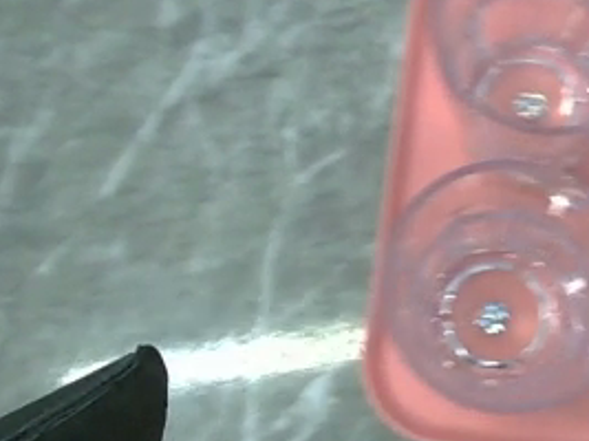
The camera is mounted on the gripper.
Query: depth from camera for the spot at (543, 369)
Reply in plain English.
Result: From the lens, the spot at (543, 369) is about 13.7 in away.
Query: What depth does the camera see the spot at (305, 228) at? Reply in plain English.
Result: From the viewpoint of this photo, the spot at (305, 228) is 15.1 in away.
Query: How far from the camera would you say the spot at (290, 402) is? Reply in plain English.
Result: By my estimate, the spot at (290, 402) is 14.5 in from the camera.
